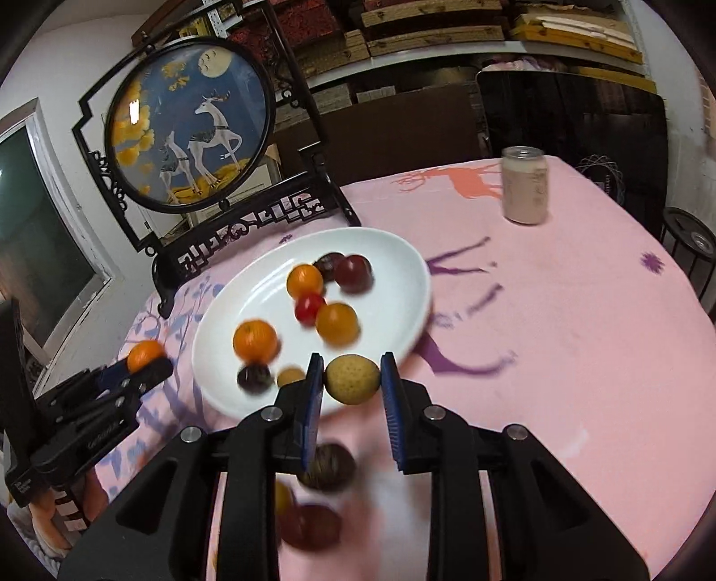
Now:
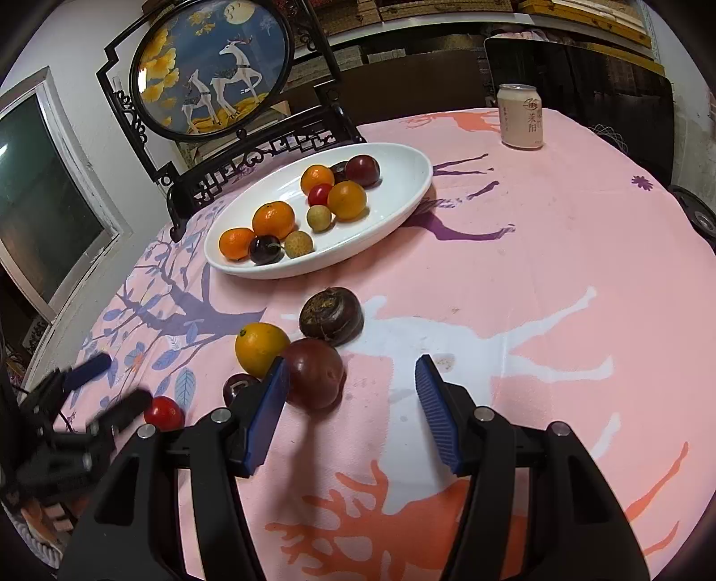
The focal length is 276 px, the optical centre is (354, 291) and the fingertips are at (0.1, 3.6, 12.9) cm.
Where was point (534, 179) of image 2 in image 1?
[539, 277]
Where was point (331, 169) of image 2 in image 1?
[318, 267]
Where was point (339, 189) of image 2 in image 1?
[328, 312]
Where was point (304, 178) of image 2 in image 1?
[290, 280]
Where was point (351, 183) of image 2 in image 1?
[341, 303]
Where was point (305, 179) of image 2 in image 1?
[291, 283]
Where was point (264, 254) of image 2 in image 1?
[254, 385]
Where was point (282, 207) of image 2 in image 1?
[262, 329]
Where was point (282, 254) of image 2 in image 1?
[272, 382]
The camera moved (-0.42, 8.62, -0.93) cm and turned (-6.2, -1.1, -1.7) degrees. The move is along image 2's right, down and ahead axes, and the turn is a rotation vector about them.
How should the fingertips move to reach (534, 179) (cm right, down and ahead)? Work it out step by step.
Match in image 1: (539, 277)
Lens distortion: too large to triangulate
Depth ≈ 22.9 cm
Right of the camera ≈ 19.2 cm
Down from the camera ≈ -11.9 cm
Offset = (right, down, depth) - fingertips = (19.2, -11.9, 22.9) - (0.1, 3.6, 12.9) = (19.1, -15.5, 10.0) cm
Would the fingertips close on that exact spot? no
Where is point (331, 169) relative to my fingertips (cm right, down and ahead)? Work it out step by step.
Match in image 1: (318, 267)
Lens distortion: too large to triangulate
Depth ≈ 31.9 cm
Right of the camera ≈ -2.9 cm
Down from the camera ≈ -15.2 cm
Offset = (right, down, depth) - fingertips = (-2.9, -15.2, 31.9) - (0.1, 3.6, 12.9) = (-3.0, -18.8, 19.0) cm
Would the fingertips close on that exact spot? no
